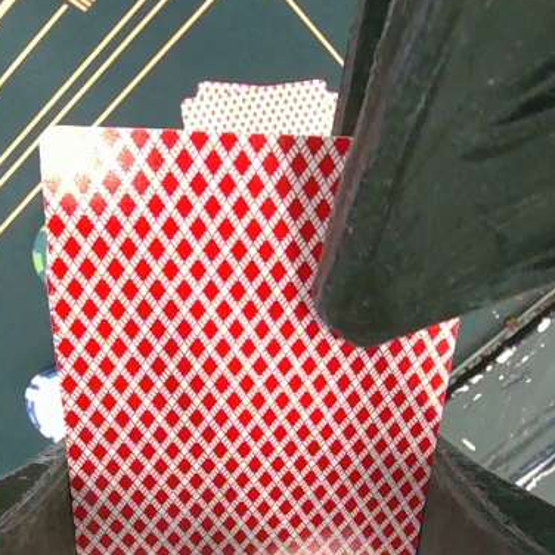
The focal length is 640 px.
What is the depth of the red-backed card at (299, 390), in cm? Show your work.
Actual size: about 6.2 cm
Edges: (64, 405), (445, 381)
Apparent size = sqrt((445 - 64)^2 + (405 - 381)^2) = 382 px
Distance = focal length * actual size / apparent size = 640 * 6.2 / 382 = 10.4 cm
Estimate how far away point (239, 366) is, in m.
0.101
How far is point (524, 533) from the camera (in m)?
0.084
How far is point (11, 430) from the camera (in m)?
0.324
